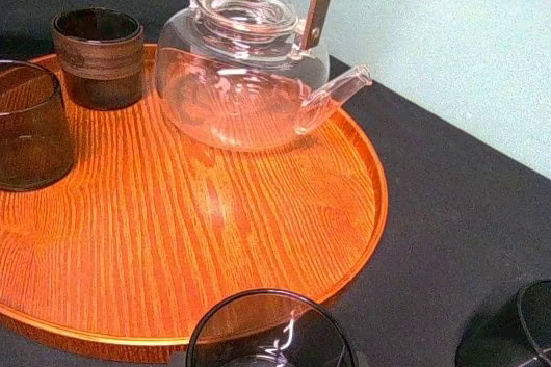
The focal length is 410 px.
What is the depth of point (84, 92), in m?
0.336
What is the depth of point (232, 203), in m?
0.294
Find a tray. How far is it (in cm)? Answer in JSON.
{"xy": [103, 263], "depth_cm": 24.3}
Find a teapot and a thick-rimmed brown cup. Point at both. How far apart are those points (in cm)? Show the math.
Teapot: at (242, 66), depth ≈ 28.8 cm
Thick-rimmed brown cup: at (99, 42), depth ≈ 30.7 cm
Offset across the image ≈ 11.2 cm
Depth offset = 30.7 - 28.8 = 1.9 cm
Straight-line distance = √(offset across the image² + depth offset²) = √(11.2² + 1.9²) = 11.4 cm
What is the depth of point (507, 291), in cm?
27.6
